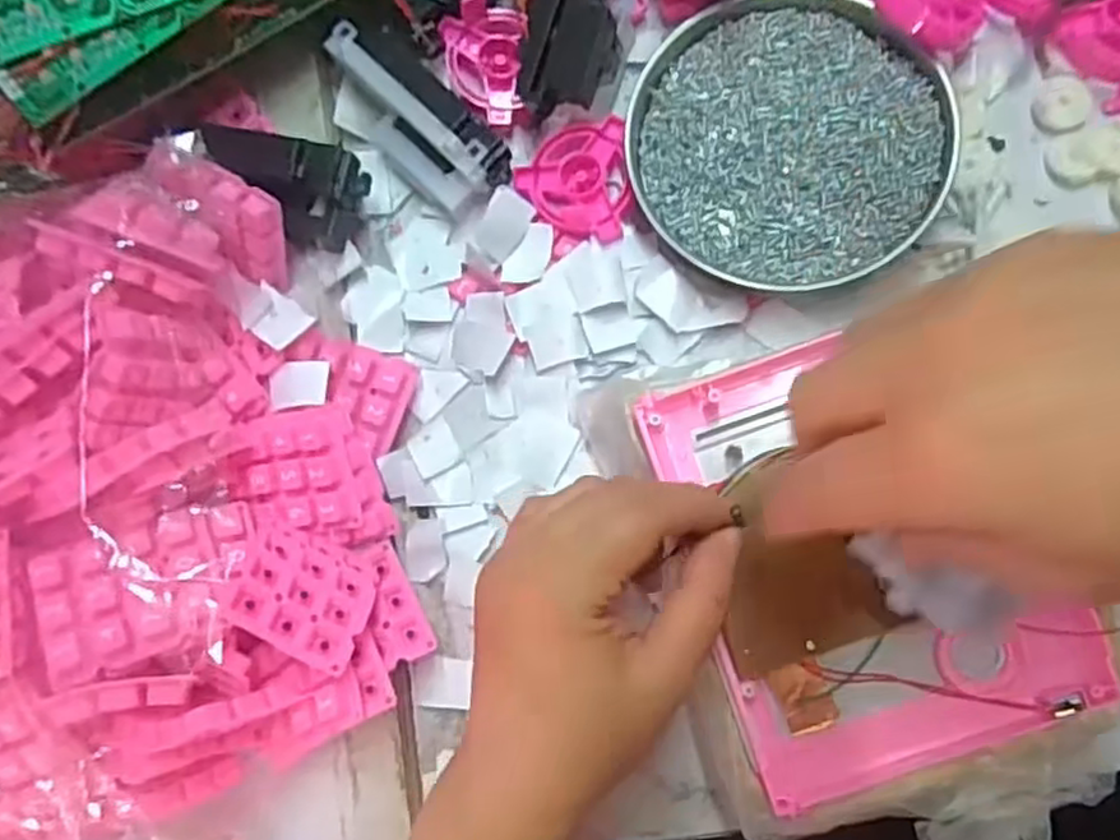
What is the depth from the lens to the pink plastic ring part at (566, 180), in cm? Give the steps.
Edge pixels: (573, 122), (573, 243)
Physical size parallel to the image plane ≈ 5.4 cm
Size in the image = 243 - 122 = 121 px
Focal length ≈ 830 px
Distance from the camera = focal length · physical size / size in the image = 830 · 5.4 / 121 = 37.0 cm
